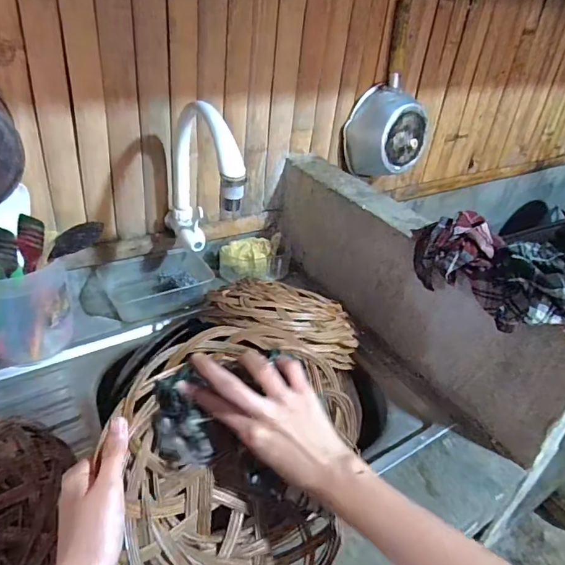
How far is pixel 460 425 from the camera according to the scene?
2.138 ft

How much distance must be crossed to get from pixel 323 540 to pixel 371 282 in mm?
409

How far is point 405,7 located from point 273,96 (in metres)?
0.315

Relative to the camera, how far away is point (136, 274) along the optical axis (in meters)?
0.807

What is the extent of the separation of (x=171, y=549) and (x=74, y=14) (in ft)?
2.032

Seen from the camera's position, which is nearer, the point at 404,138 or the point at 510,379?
the point at 510,379

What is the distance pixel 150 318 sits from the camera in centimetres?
74.2

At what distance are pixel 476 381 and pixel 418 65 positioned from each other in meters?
0.681

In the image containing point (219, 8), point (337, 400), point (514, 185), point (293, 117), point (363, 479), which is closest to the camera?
point (363, 479)

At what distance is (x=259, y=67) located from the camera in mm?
746

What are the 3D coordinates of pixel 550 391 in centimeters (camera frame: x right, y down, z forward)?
(31.3, 12.7, 53.1)

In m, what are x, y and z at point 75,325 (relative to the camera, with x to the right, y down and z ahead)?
(-0.329, 0.068, 0.733)

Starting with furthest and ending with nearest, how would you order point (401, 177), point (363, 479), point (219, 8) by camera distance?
point (401, 177) → point (219, 8) → point (363, 479)

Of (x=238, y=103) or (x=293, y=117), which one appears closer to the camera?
(x=238, y=103)

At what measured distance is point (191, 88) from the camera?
700mm

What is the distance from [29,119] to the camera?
2.001 feet

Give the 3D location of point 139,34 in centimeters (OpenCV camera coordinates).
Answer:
(-19.9, -34.4, 62.8)

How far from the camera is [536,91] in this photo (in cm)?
124.8

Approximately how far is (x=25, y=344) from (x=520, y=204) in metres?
1.518

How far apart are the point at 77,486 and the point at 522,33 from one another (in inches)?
51.15

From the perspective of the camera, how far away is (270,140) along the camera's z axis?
831 millimetres

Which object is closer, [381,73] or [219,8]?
[219,8]

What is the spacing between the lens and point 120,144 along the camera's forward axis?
68.9cm
